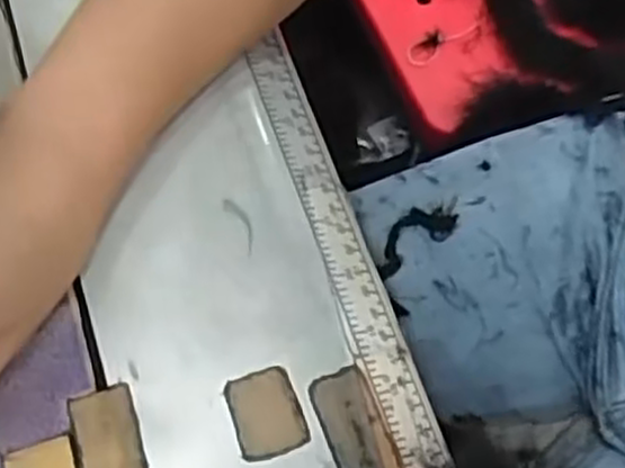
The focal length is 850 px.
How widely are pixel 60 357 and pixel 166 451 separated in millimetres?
56

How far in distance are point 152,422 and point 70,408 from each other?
32 millimetres

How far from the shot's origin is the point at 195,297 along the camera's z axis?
330mm

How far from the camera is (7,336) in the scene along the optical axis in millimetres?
293

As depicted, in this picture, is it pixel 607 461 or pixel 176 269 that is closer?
pixel 176 269

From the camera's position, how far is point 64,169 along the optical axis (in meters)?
0.31

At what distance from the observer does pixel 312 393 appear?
318mm

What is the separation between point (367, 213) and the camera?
1.718 ft

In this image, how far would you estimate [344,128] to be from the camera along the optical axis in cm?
122.5

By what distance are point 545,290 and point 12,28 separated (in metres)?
0.32

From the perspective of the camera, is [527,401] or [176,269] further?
[527,401]

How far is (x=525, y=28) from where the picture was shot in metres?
0.78

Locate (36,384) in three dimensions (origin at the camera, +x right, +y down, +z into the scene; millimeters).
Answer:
(-104, 57, 319)

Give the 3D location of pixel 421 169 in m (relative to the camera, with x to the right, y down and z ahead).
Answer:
(0.071, -0.042, 0.554)

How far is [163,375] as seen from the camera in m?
0.32

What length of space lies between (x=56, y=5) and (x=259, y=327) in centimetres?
18.2

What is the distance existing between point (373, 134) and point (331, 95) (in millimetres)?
83

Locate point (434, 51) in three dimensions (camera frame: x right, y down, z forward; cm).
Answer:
(10.4, -15.7, 74.0)

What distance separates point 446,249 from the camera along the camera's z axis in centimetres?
50.2

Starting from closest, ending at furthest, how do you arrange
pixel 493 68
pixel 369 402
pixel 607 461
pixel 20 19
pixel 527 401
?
1. pixel 369 402
2. pixel 20 19
3. pixel 607 461
4. pixel 527 401
5. pixel 493 68

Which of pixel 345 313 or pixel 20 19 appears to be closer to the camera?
pixel 345 313

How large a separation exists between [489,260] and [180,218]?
22.3 cm

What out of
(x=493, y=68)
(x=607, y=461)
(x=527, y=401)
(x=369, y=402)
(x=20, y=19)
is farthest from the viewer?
(x=493, y=68)
